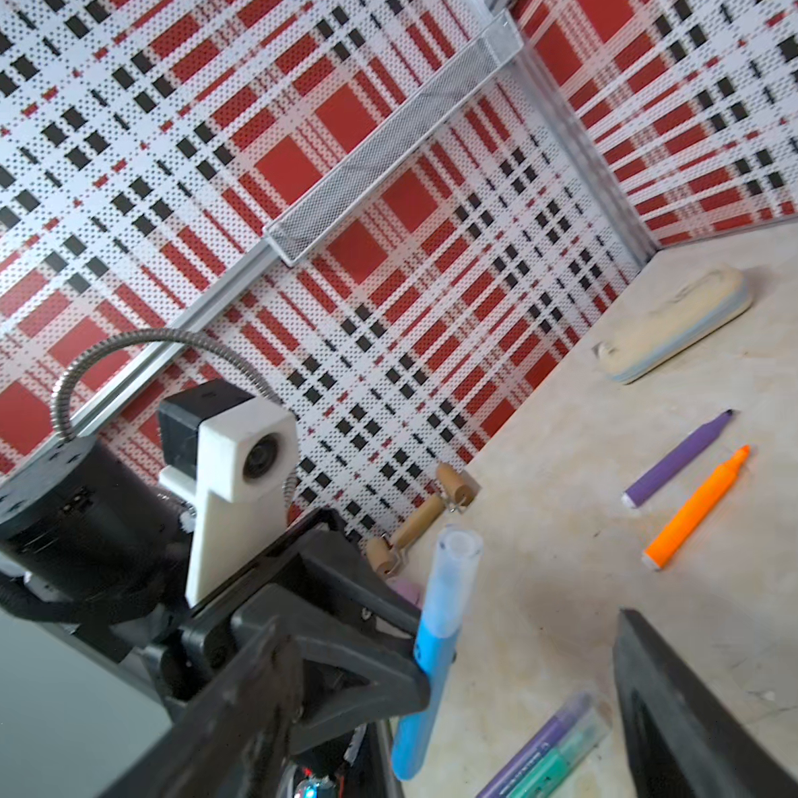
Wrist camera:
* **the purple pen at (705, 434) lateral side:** right
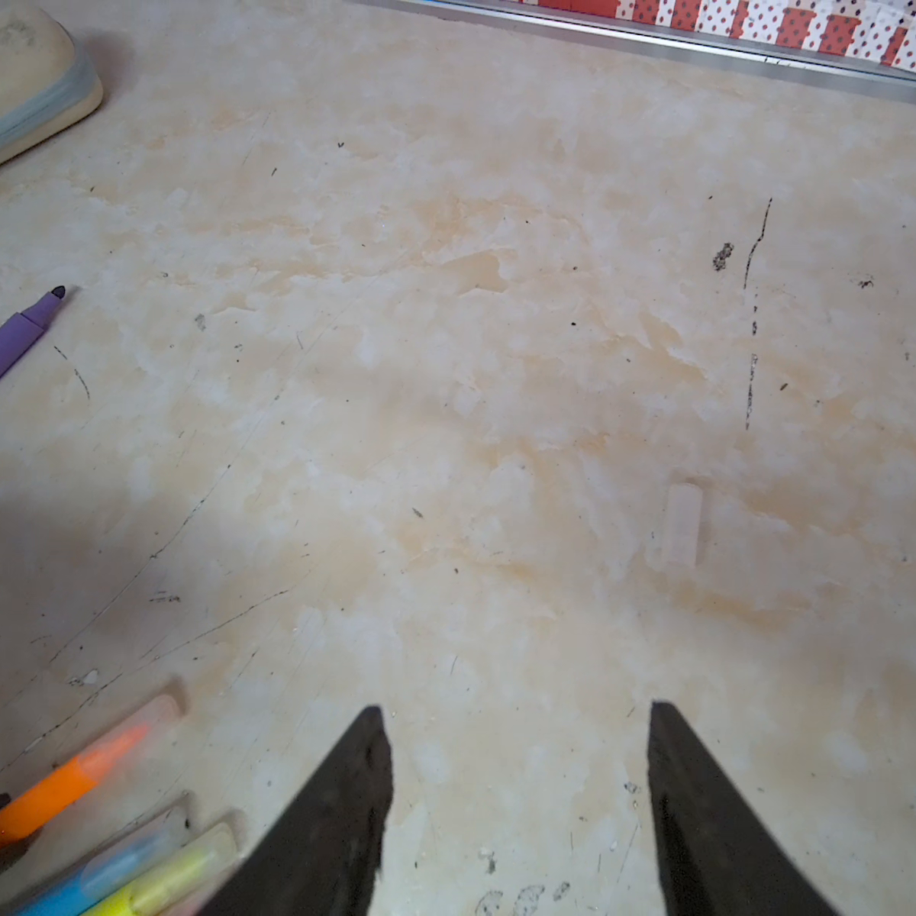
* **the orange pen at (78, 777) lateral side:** left
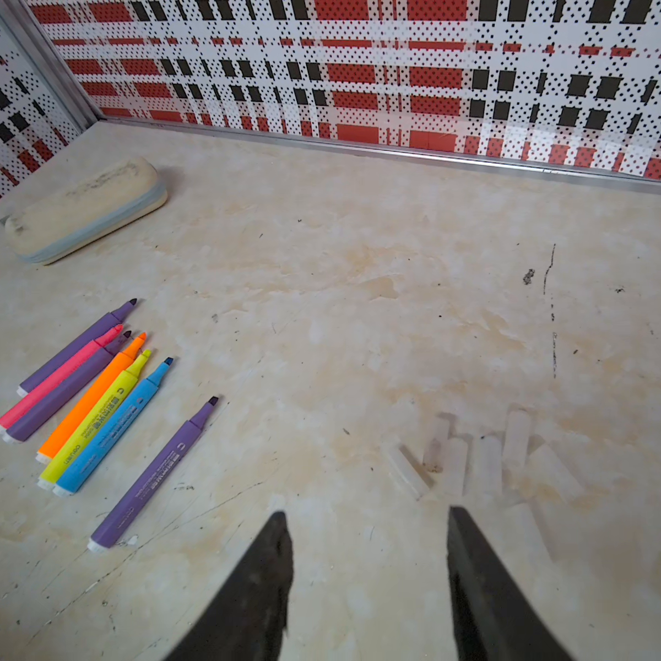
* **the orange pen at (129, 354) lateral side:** left
